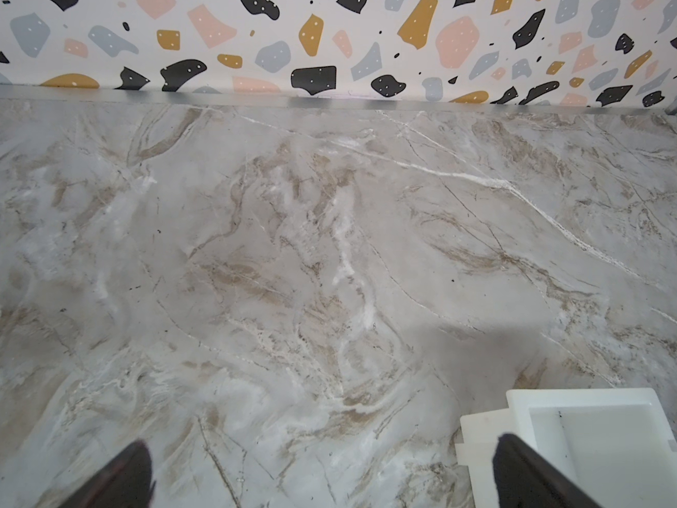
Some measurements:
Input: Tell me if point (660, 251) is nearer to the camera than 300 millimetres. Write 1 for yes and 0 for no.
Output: 0
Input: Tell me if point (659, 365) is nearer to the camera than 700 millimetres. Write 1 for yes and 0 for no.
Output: 1
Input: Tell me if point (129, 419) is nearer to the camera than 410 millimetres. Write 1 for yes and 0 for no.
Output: 1
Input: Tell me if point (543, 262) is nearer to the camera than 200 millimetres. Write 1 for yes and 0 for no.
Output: 0
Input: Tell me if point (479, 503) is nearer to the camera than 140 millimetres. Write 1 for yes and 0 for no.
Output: 0
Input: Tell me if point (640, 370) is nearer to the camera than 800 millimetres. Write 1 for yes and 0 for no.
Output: 1
